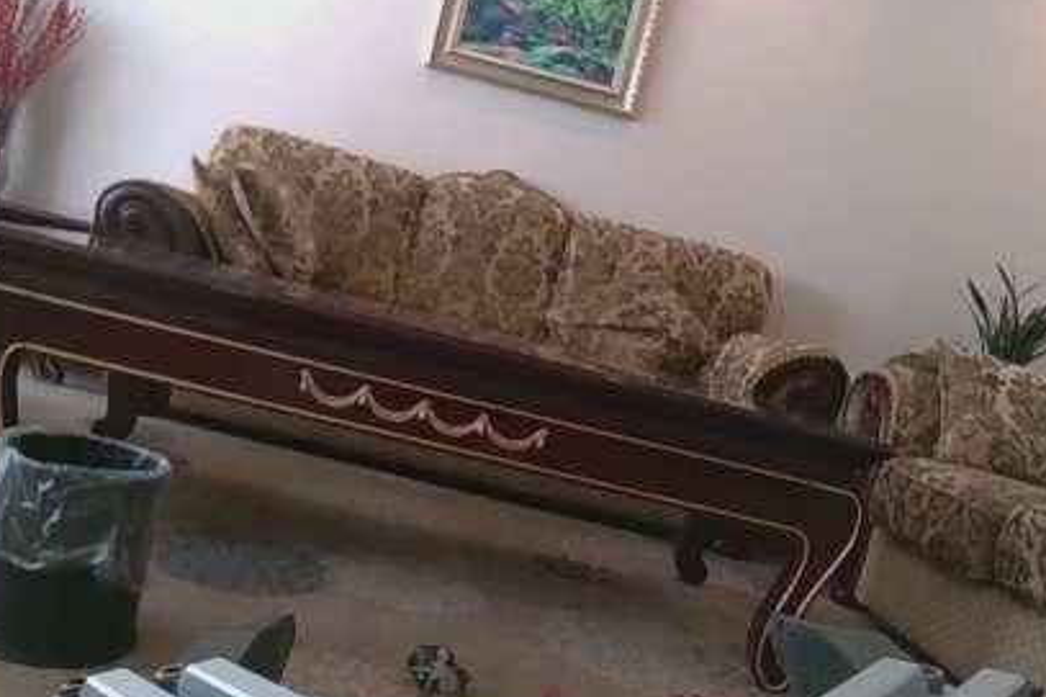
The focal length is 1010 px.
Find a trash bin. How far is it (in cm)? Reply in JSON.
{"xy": [73, 497], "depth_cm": 125.0}
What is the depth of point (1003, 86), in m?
3.756
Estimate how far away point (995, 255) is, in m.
3.810
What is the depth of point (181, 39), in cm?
368.1
